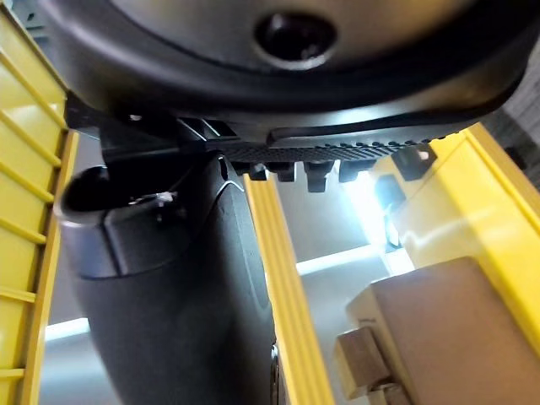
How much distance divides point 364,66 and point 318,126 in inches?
0.62

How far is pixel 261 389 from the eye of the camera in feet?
0.272

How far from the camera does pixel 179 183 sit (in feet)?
0.182

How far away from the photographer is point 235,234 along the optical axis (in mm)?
73

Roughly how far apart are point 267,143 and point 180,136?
0.93 inches

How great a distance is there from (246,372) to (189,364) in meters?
0.022

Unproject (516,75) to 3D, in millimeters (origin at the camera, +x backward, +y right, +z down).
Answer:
(-53, 52, -28)

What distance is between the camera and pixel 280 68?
51 millimetres

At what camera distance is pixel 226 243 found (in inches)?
2.62

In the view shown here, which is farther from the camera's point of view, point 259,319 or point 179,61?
point 259,319

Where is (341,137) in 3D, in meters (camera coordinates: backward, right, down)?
(-0.068, 0.018, -0.019)

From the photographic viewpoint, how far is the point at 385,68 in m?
0.049

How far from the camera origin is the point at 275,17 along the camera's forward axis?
45mm

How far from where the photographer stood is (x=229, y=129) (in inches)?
2.65

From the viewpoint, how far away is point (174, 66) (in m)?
0.048

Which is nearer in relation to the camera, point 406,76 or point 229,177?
point 406,76

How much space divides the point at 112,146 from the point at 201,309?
0.046 m

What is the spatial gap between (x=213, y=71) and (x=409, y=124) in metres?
0.046

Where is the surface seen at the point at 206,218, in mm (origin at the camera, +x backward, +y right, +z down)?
(-61, -17, 3)

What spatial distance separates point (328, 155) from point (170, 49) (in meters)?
0.056

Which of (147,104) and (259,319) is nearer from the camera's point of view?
(147,104)
